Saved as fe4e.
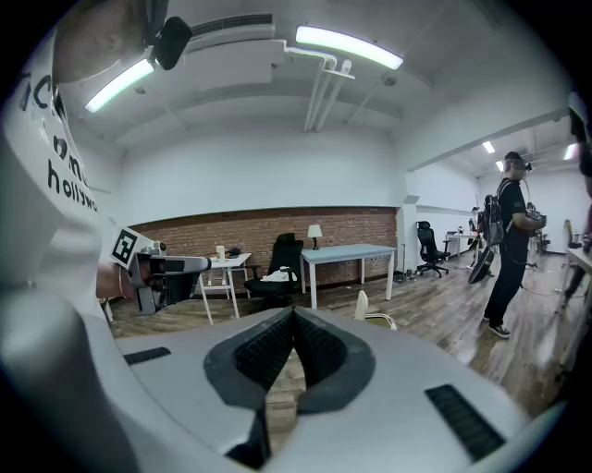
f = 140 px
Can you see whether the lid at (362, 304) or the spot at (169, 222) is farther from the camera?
spot at (169, 222)

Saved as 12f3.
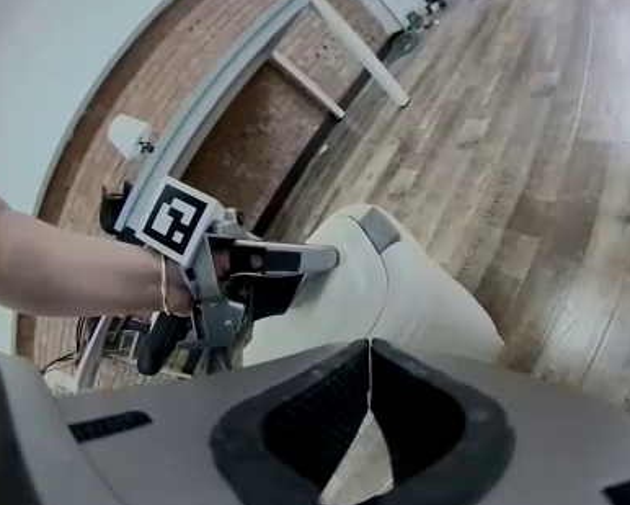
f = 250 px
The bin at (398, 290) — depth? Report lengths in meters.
0.21

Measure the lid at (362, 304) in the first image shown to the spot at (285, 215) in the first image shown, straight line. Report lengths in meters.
1.72

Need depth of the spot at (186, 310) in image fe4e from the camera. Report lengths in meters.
1.61

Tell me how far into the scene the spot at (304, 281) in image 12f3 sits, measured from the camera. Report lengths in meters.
0.27

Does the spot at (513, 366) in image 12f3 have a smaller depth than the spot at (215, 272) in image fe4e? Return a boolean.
true

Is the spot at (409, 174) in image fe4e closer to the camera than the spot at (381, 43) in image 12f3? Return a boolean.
false

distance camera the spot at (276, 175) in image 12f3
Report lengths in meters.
1.71

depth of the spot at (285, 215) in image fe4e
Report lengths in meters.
2.21

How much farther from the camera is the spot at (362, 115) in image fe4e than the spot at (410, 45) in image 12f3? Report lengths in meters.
0.56

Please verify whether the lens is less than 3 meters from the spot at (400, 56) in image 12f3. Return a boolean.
true

